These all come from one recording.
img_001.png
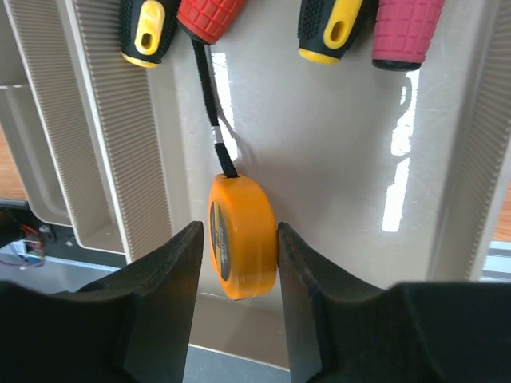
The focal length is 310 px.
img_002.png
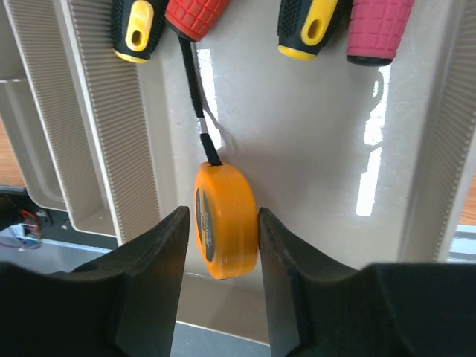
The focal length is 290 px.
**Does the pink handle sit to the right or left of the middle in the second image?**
right

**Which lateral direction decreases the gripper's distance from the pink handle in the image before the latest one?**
right

